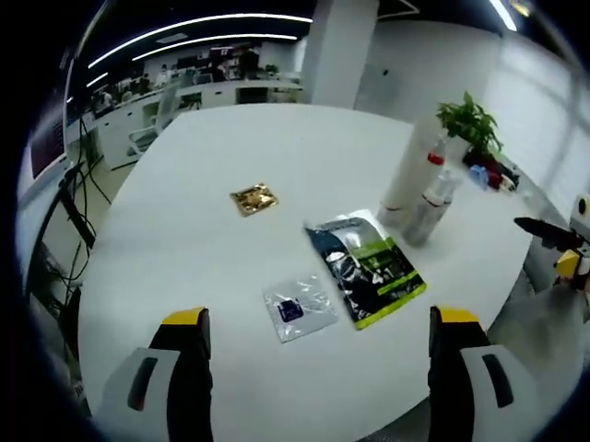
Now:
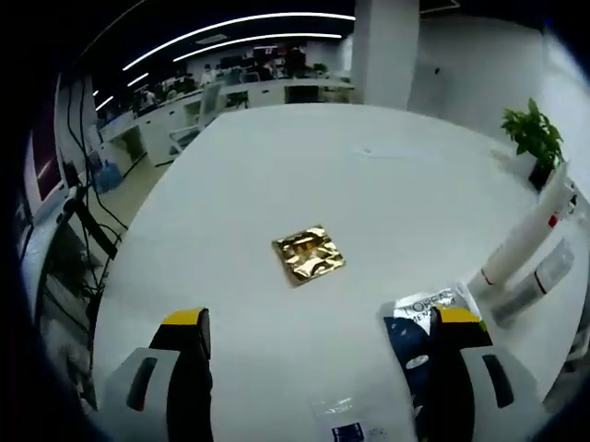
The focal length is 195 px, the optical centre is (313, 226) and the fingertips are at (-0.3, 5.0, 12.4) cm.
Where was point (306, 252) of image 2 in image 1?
[253, 198]
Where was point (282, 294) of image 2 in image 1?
[236, 222]
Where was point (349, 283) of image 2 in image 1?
[282, 213]
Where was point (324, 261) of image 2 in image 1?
[265, 201]
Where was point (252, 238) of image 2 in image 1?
[215, 193]
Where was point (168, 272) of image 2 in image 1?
[151, 222]
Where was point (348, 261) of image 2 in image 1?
[280, 200]
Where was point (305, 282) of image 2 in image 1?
[252, 213]
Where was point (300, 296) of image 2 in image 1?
[249, 223]
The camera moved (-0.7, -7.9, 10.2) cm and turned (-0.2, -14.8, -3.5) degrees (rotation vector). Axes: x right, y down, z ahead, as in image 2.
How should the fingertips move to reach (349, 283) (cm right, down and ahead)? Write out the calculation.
In image 1: (282, 213)
Lens distortion: small
Corrected for the turn = (282, 213) rotated by (0.2, 14.8, 3.5) degrees = (334, 212)
Parallax in y = 212 - 283 = -71 px
Pixels from centre = 212 - 226 = -14 px
Depth = (focal length * move down - pixels from centre * move ahead) / parallax = (195 * (-7.9) - (-14) * 10.2) / (-71) = (-1540.5 - (-142.8)) / (-71) = -1397.7 / (-71) = 19.7 cm
Right of the camera ~ 3.8 cm
Down from the camera ~ 5.9 cm
Offset = (right, down, depth) - fingertips = (3.8, 5.9, 19.7) - (-0.3, 5.0, 12.4) = (4.1, 0.9, 7.3) cm
Between the fingers? no
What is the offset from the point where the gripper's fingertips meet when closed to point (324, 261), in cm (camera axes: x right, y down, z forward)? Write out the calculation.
In image 1: (265, 201)
Lens distortion: small
Corrected for the turn = (265, 201) rotated by (0.2, 14.8, 3.5) degrees = (318, 200)
Parallax in y = 200 - 261 = -61 px
Pixels from centre = 200 - 226 = -26 px
Depth = (focal length * move down - pixels from centre * move ahead) / parallax = (195 * (-7.9) - (-26) * 10.2) / (-61) = (-1540.5 - (-265.2)) / (-61) = -1275.3 / (-61) = 20.9 cm
Right of the camera = (x - centre x) * depth / focal length = (324 - 313) * 20.9 / 195 = 1.2 cm
Down from the camera = (y - centre y) * depth / focal length = (261 - 226) * 20.9 / 195 = 3.8 cm
Offset = (right, down, depth) - fingertips = (1.2, 3.8, 20.9) - (-0.3, 5.0, 12.4) = (1.5, -1.2, 8.5) cm
Between the fingers? no
